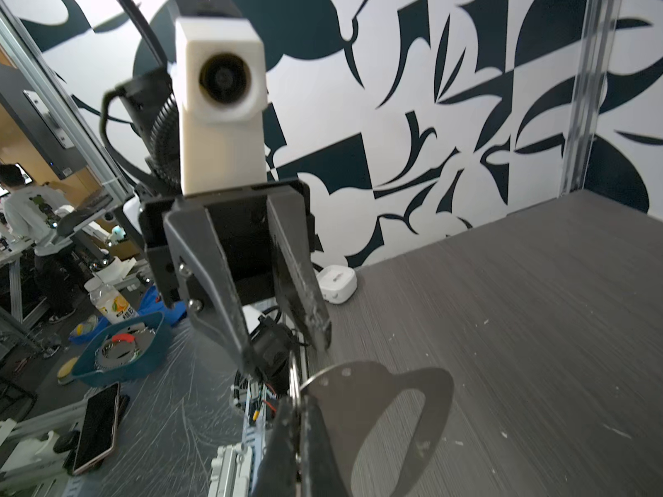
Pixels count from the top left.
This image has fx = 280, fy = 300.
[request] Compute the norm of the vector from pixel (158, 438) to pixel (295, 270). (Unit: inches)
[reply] 23.5 in.
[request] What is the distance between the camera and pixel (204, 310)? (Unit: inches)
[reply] 5.7 in.
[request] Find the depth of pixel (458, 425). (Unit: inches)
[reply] 16.3 in.
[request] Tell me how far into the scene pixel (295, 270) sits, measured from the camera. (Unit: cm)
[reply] 12.6 cm.
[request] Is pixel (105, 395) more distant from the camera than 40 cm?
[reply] Yes.
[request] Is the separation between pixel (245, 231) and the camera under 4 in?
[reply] No.
